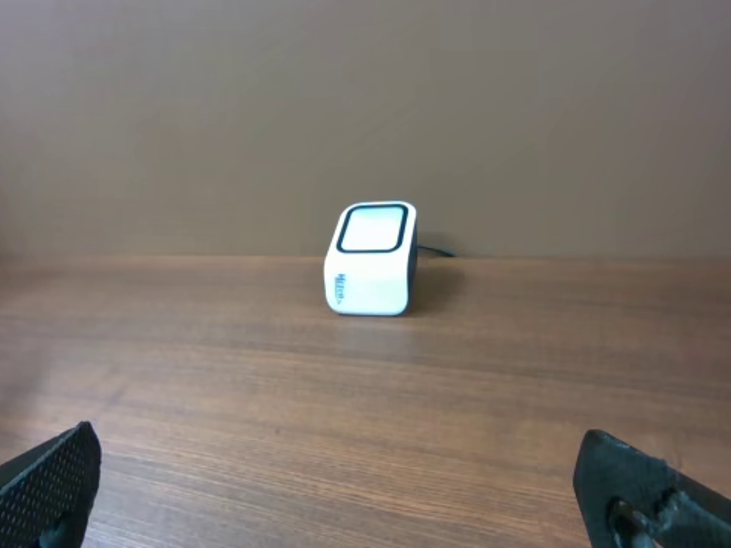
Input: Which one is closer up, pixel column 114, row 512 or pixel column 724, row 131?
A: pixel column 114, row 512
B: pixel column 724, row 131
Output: A
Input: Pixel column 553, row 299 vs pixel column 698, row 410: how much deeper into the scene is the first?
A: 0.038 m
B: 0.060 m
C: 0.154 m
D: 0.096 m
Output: C
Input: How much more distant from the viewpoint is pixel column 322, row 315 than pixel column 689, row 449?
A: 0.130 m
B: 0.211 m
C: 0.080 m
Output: B
